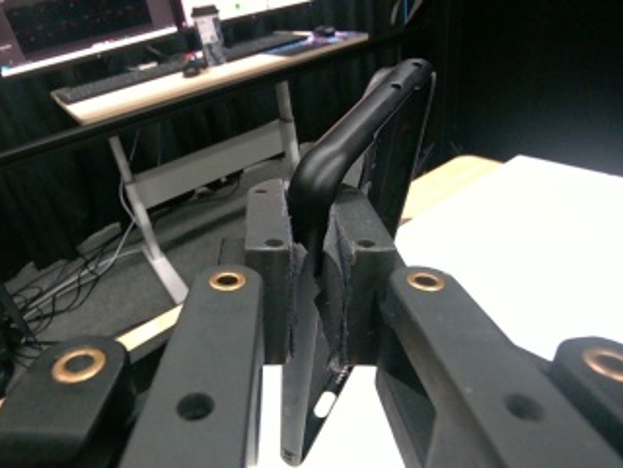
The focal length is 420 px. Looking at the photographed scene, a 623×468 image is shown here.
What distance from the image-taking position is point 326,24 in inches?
89.83

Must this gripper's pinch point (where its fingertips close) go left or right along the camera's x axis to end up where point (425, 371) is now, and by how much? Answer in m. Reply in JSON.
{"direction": "right", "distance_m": 0.022}

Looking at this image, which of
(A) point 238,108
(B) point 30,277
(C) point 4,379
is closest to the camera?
(C) point 4,379

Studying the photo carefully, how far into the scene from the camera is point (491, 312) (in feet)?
1.408

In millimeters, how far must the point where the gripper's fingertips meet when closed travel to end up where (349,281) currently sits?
28

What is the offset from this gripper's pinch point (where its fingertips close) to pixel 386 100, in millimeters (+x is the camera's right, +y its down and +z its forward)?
(24, -30, 4)

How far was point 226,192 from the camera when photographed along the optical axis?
2.274 m

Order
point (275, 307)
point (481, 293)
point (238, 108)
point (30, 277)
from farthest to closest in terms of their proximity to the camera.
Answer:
1. point (238, 108)
2. point (30, 277)
3. point (481, 293)
4. point (275, 307)

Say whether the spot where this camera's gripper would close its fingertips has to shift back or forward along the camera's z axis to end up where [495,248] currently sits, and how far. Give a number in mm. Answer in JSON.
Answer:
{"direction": "forward", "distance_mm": 406}

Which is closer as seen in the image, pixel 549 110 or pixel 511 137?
pixel 549 110

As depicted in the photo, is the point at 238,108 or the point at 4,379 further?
the point at 238,108

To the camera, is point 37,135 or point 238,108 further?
point 238,108

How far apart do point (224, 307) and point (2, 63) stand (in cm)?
158.8

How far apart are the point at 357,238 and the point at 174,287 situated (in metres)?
1.601

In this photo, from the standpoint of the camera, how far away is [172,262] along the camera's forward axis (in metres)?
1.766

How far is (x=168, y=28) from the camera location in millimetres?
1489

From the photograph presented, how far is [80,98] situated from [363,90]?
178.6 centimetres

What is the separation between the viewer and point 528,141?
1.420 meters

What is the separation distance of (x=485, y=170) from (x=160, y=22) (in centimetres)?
128.8

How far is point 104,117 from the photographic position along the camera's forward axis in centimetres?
101.3

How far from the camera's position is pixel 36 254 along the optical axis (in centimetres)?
182.9

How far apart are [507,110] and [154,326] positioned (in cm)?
136.6

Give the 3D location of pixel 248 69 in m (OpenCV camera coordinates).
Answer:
(-0.191, -0.491, 1.248)

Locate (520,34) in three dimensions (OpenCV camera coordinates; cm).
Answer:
(61.6, -59.2, 130.4)

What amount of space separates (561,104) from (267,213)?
4.720 feet

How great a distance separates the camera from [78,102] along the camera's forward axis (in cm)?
123.4

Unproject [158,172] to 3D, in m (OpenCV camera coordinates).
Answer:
(-0.631, -0.253, 1.692)
